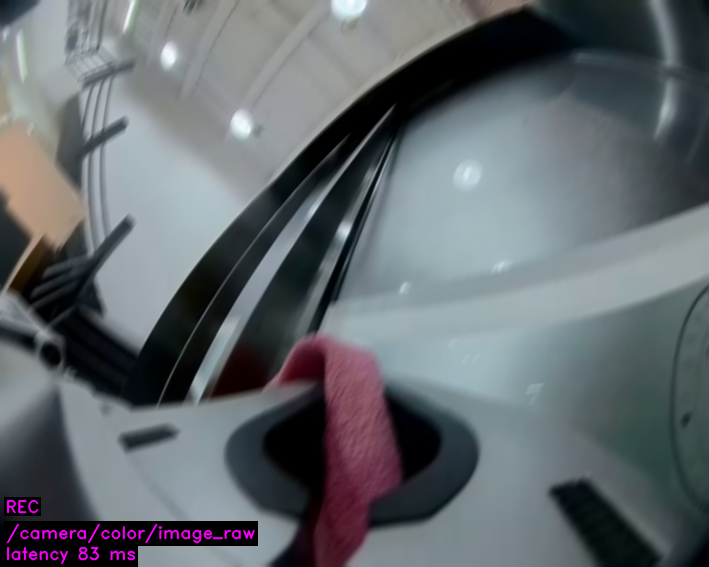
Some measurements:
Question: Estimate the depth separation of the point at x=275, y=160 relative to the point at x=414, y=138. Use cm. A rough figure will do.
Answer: approximately 383 centimetres

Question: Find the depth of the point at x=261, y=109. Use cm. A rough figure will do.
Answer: approximately 330 centimetres

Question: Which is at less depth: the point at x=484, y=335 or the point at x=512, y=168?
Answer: the point at x=484, y=335

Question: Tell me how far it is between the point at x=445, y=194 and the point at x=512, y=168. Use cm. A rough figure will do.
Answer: approximately 9 centimetres

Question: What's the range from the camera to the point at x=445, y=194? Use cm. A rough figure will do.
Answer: approximately 24 centimetres

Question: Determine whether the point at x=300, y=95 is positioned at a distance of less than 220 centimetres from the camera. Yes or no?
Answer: no

